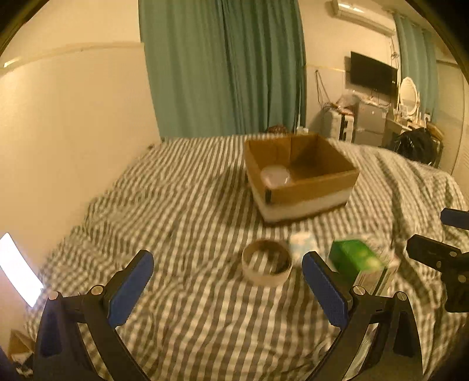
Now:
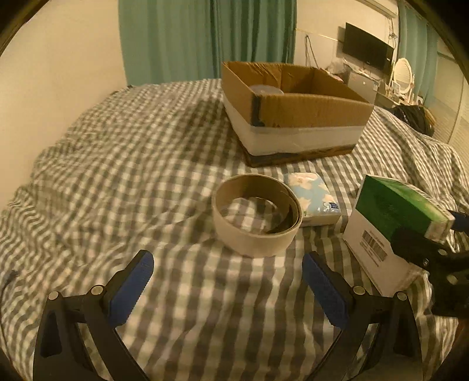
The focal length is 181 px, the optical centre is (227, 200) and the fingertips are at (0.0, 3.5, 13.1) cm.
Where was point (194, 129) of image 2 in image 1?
[225, 197]
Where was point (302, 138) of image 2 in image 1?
[301, 207]
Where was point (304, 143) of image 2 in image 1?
[303, 210]
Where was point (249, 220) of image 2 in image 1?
[263, 265]
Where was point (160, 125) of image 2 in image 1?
[199, 192]
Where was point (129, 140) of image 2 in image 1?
[176, 203]
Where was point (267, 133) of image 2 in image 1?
[276, 208]
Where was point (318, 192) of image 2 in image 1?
[308, 248]
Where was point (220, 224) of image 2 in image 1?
[246, 269]
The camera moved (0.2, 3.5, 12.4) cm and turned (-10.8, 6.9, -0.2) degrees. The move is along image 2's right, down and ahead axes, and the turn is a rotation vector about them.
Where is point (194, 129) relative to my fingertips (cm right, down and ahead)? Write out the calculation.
Same point in image 1: (225, 197)
Lens distortion: too large to triangulate
Depth by eye ≈ 28.5 cm
Right of the camera ≈ -5.6 cm
Down from the camera ≈ -12.0 cm
From the fingertips = (right, down, depth) − fingertips = (-5.6, -12.0, 28.5) − (0.0, 3.5, 13.1) = (-5.6, -15.5, 15.4) cm
Between the fingers? no
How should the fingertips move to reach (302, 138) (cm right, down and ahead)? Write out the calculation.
Same point in image 1: (301, 207)
Lens distortion: too large to triangulate
Depth by eye ≈ 21.6 cm
Right of the camera ≈ 9.9 cm
Down from the camera ≈ -8.2 cm
From the fingertips = (right, down, depth) − fingertips = (9.9, -8.2, 21.6) − (0.0, 3.5, 13.1) = (9.9, -11.7, 8.5) cm
Between the fingers? no
